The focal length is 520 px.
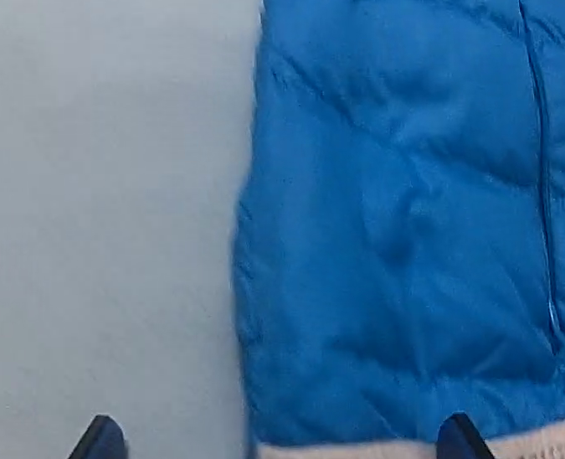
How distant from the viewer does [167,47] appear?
0.520 ft

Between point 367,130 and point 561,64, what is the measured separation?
0.091 meters

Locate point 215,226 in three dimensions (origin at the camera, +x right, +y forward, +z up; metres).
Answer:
(-0.018, 0.139, 0.001)

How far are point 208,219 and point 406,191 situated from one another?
54mm

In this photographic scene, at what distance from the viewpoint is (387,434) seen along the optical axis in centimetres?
10.8

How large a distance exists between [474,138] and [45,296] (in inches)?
5.08

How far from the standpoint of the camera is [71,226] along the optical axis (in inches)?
5.16

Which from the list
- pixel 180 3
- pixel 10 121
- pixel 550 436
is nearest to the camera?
pixel 550 436

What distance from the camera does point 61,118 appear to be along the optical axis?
142 mm

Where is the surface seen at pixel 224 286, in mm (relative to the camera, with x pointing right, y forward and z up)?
(-15, 134, -15)

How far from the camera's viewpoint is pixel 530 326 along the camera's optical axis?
0.127 metres

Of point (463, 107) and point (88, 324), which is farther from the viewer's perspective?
point (463, 107)

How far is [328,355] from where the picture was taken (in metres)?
0.111

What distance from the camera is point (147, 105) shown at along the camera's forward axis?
0.149 metres

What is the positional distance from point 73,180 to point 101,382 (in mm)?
56

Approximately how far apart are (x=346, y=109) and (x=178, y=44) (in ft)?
0.202

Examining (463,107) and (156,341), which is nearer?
(156,341)

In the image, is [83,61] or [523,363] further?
[83,61]

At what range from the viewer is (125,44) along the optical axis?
0.156m

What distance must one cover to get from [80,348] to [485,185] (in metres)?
0.120

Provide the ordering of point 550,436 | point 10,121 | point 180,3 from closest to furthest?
point 550,436, point 10,121, point 180,3

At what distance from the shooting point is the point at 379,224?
0.128m

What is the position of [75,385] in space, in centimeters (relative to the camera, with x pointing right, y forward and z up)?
(-5.2, 11.7, -3.8)
